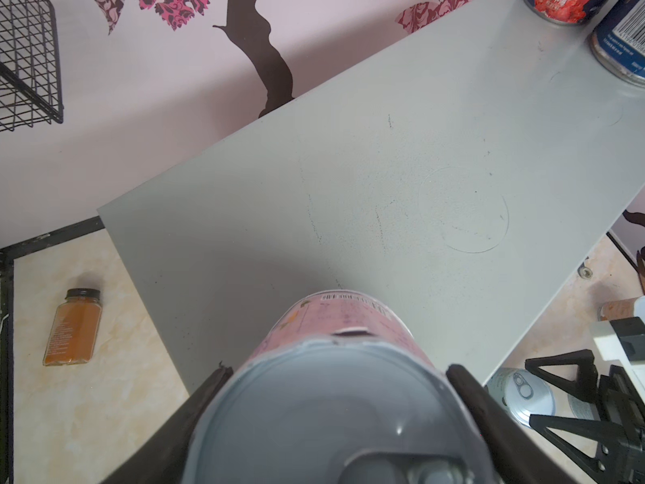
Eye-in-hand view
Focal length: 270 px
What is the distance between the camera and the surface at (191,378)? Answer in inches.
approximately 5.5 inches
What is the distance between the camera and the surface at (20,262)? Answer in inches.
approximately 20.3 inches
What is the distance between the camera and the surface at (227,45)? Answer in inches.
approximately 15.9 inches
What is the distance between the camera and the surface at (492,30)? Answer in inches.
approximately 9.3 inches
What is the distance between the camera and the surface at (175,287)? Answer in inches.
approximately 6.1 inches
